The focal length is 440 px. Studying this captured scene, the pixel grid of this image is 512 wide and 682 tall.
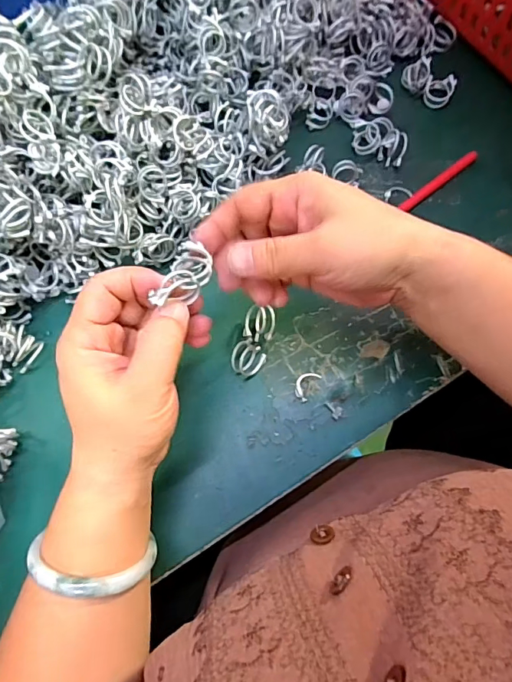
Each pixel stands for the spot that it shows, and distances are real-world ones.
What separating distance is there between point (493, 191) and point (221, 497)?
1.087ft

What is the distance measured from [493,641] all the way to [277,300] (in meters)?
0.187

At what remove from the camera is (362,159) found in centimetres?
38.1

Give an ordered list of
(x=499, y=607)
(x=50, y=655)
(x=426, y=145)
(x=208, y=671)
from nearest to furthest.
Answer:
(x=499, y=607)
(x=208, y=671)
(x=50, y=655)
(x=426, y=145)

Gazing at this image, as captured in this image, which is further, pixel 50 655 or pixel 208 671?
pixel 50 655

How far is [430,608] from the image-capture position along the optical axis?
15.6 centimetres

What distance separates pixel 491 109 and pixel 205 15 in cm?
25.6

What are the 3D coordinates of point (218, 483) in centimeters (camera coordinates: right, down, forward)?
(-2.6, 9.9, 30.3)

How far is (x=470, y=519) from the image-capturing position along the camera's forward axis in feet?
0.599

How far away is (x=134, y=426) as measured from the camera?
217mm

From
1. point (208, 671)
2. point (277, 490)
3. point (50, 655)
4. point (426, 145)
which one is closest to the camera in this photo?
point (208, 671)

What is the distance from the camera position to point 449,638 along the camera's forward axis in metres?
0.147

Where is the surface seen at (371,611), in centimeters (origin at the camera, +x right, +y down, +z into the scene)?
(4.6, 10.7, 17.3)

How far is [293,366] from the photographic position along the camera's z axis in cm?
32.7

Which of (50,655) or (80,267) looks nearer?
(50,655)

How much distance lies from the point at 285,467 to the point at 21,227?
24.9 centimetres

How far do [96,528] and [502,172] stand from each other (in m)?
0.405

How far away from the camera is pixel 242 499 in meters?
0.299

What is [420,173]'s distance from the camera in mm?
371

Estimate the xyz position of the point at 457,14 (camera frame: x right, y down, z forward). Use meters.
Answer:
(0.180, -0.290, 0.389)

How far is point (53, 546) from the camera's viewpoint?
23.2 centimetres

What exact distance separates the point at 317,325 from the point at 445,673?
0.751ft

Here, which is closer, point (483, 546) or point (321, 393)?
point (483, 546)
